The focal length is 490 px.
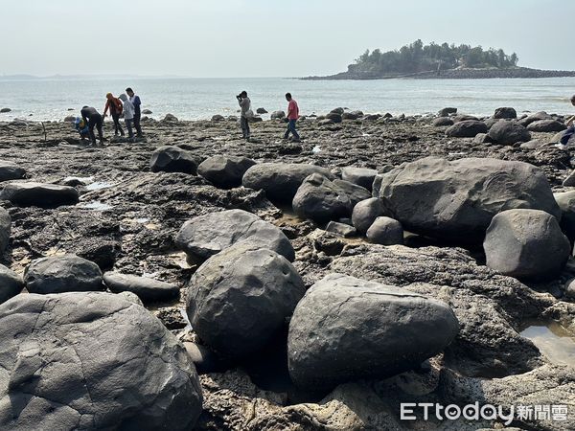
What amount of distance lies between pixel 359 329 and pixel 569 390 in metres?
1.42

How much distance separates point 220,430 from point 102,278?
2.35 meters

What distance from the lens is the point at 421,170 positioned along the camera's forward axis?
20.9 feet

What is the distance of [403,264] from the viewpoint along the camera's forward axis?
4852 millimetres

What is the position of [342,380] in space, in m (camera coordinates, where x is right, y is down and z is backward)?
(0.37, 1.10, -3.25)

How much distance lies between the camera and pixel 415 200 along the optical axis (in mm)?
6129

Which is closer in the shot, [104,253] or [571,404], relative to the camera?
[571,404]

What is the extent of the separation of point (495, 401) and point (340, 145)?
12037 mm

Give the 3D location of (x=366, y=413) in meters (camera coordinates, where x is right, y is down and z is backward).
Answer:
(0.50, 1.24, -3.06)

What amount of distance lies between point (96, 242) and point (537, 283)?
200 inches

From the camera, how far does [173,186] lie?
8641mm

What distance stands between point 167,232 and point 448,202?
3.73 meters

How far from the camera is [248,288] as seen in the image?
3744mm

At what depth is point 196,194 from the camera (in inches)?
322

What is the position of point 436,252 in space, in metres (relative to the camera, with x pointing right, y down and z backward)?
(1.59, 0.39, -5.19)

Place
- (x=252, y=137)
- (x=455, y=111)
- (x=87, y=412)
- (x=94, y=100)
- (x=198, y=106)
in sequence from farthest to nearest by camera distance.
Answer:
(x=94, y=100) > (x=198, y=106) > (x=455, y=111) > (x=252, y=137) > (x=87, y=412)

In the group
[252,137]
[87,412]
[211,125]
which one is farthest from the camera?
[211,125]

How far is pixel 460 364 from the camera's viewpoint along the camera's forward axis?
374 centimetres

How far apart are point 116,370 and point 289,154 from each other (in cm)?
1060

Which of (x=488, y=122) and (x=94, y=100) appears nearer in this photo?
(x=488, y=122)

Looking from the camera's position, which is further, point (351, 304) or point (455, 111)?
point (455, 111)

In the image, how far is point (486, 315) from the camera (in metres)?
4.06

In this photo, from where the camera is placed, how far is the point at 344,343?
3.16 m
